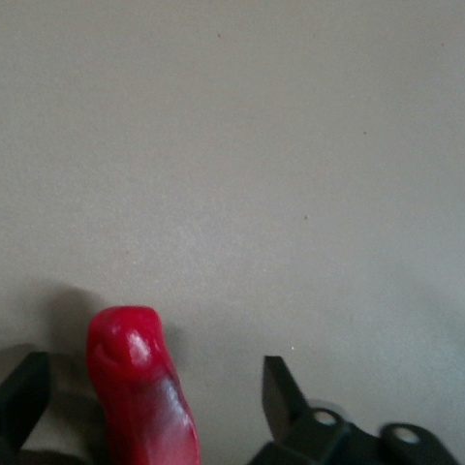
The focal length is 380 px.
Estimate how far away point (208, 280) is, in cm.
18.7
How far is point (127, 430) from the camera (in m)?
0.131
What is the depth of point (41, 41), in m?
0.147
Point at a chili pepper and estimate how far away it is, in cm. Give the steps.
Location: (150, 423)
Endpoints: (100, 400), (178, 379)
Size in the image = sqrt((178 - 100)^2 + (400 - 379)^2) = 81 px
True size ≈ 2.9 cm
Depth = focal length * true size / size in the image = 380 * 2.9 / 81 = 13.6 cm
